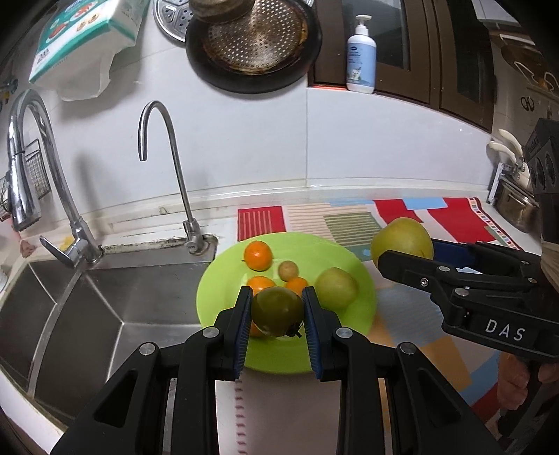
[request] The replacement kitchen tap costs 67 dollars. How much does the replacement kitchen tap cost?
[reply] 67 dollars
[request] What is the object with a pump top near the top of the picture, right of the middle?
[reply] A pump bottle
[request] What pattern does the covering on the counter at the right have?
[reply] It has a patchwork of differently coloured blocks, some of them striped or patterned.
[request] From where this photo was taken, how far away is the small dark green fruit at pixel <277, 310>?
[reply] 4.1 inches
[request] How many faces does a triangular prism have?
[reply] Five
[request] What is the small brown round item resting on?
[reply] The small brown round item is on the green plate.
